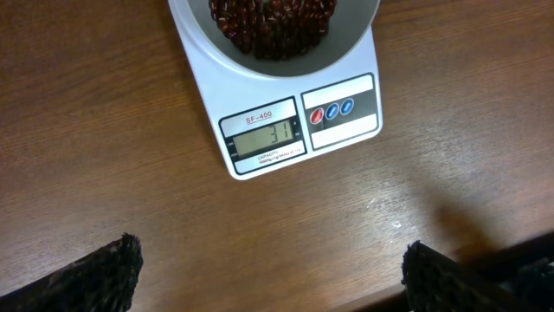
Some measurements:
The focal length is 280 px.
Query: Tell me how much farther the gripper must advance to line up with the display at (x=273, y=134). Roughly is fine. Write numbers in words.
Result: sixteen centimetres
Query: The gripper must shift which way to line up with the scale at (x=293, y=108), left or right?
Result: right
